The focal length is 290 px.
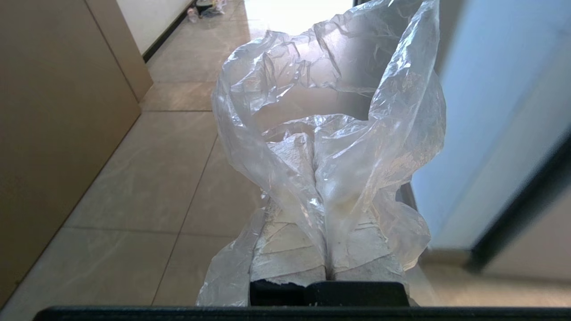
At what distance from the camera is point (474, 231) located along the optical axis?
65.6 cm

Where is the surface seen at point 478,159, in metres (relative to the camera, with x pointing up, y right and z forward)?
(0.005, 0.347, 0.514)

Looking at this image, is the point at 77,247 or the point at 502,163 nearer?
the point at 502,163

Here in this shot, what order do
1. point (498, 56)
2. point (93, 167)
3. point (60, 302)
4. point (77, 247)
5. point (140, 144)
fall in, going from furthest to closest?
point (140, 144), point (93, 167), point (77, 247), point (60, 302), point (498, 56)

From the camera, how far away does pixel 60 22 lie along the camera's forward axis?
2.988 ft

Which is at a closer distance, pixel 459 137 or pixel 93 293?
pixel 459 137

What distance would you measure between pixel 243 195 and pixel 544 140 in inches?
30.29

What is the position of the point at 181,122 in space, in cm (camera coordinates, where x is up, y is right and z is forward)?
(17.5, -45.9, 127.2)

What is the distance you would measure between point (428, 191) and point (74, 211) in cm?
110.5

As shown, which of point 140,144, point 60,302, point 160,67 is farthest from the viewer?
point 160,67

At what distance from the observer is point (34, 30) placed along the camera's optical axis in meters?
0.83

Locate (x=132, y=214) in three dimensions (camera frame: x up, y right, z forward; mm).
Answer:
(-171, -504, 944)

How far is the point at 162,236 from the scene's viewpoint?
0.88 metres

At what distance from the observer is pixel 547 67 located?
0.38 m

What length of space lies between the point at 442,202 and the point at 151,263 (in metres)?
0.79

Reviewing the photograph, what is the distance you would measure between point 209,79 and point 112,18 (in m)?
0.48

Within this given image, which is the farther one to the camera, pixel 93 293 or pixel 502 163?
pixel 93 293

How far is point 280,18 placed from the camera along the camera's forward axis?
202.5cm

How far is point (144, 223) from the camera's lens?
0.92 m

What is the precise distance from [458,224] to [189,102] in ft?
3.92

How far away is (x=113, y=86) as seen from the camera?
115.1cm

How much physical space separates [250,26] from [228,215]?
1506 mm

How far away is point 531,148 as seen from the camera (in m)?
0.47
